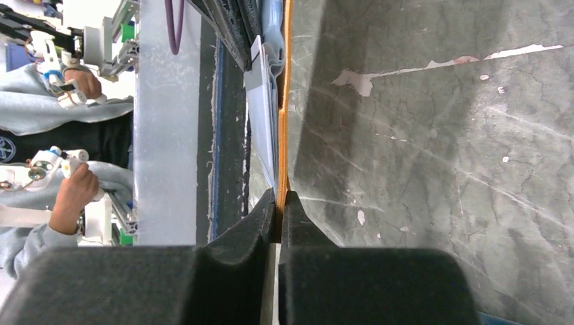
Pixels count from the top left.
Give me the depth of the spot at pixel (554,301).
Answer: ~108 mm.
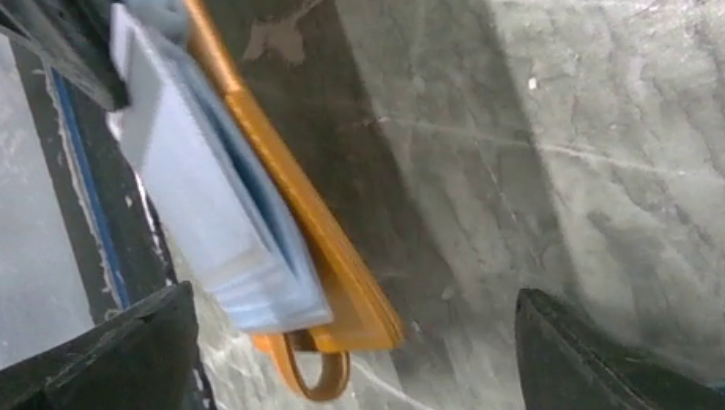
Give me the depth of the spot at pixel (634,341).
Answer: ~134 mm.
